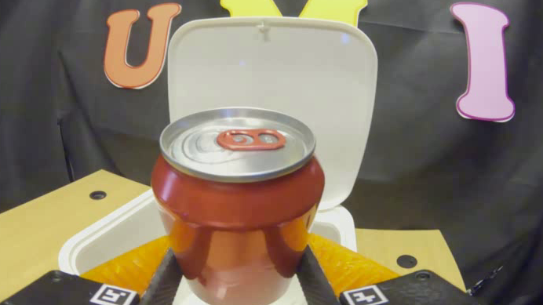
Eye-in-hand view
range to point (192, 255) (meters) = 0.09
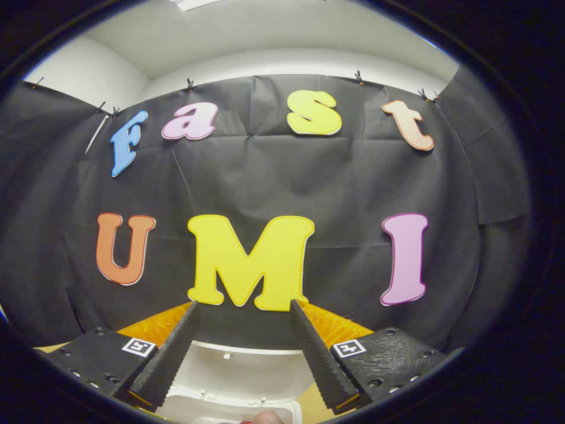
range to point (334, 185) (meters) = 0.52
